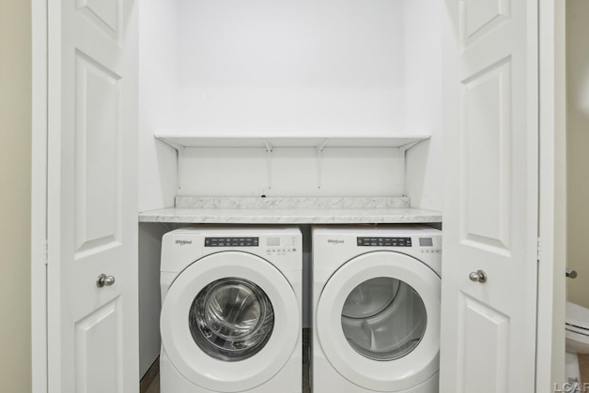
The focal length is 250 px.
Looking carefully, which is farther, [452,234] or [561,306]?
[452,234]

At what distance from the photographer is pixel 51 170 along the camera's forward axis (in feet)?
2.12

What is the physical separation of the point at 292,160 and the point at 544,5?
1.39 metres

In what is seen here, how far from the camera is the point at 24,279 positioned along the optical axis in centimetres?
72

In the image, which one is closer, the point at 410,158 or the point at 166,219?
the point at 166,219

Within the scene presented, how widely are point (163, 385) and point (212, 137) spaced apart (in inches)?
51.1

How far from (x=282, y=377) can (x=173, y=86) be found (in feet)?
6.26

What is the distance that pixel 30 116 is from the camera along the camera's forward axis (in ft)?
2.36

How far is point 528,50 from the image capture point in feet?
2.23

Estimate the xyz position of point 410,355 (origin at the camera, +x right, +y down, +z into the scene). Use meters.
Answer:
(0.54, 0.74, 1.16)

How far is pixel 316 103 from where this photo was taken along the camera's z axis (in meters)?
1.88

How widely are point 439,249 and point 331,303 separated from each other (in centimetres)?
56

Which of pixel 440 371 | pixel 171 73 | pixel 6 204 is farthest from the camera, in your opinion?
pixel 171 73

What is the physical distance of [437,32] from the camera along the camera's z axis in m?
1.41

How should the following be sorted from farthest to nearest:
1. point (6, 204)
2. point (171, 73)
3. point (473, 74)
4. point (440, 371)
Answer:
point (171, 73)
point (440, 371)
point (473, 74)
point (6, 204)

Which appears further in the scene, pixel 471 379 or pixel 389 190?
pixel 389 190

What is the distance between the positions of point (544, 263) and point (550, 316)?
0.50ft

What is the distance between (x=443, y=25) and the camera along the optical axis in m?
1.04

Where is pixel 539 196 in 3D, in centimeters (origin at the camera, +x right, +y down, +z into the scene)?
(68, 0, 69)

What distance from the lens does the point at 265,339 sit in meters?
1.20

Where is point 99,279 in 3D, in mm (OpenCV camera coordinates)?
(-624, 267, 795)

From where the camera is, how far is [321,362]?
115cm

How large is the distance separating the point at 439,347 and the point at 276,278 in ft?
2.66
